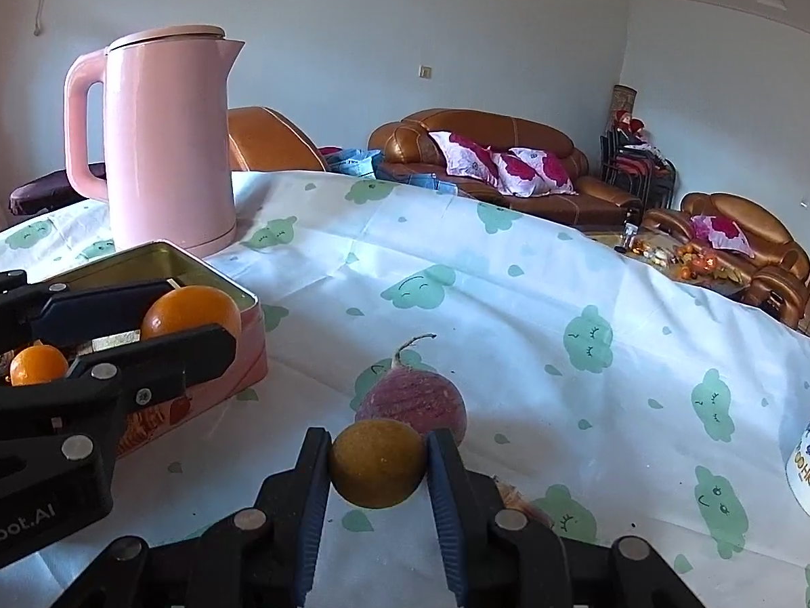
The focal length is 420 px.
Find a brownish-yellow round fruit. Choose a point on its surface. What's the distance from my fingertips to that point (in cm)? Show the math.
Where the fingertips would meet: at (379, 447), depth ≈ 12.9 cm
Brownish-yellow round fruit: at (379, 457), depth ≈ 10.6 cm
Ahead = object depth - fingertip depth = 10.6 - 12.9 = -2.3 cm
Right of the fingertips ≈ 0.0 cm
Down from the fingertips ≈ -0.4 cm
Total distance = √(ahead² + right² + down²) = √((-2.3)² + 0.0² + (-0.4)²) = 2.3 cm
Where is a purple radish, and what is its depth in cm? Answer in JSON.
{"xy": [421, 399], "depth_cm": 17.0}
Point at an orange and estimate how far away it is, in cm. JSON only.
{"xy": [195, 304], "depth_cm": 13.3}
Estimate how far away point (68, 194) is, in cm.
142.9
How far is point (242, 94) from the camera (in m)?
2.076
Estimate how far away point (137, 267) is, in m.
0.289
